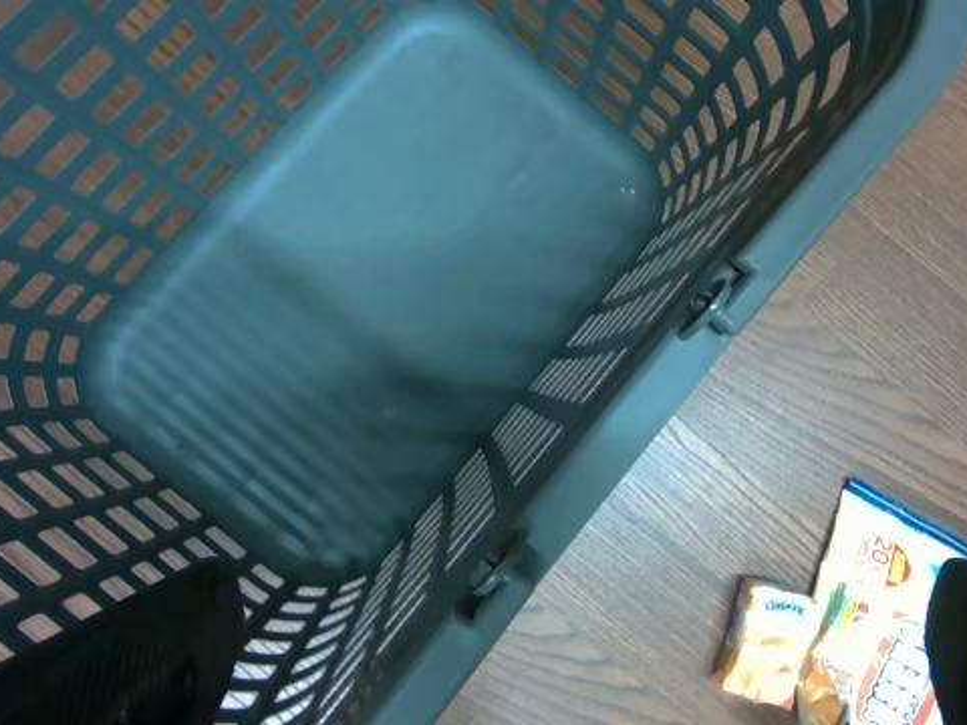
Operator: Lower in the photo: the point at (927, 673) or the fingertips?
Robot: In the photo, the point at (927, 673) appears lower than the fingertips.
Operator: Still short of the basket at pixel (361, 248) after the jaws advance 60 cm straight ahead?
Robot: No.
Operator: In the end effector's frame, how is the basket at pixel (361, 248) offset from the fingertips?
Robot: The gripper should go 14.3 cm to the left, 5.2 cm down and 36.0 cm forward.
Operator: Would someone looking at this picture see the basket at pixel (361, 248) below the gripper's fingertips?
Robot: No.
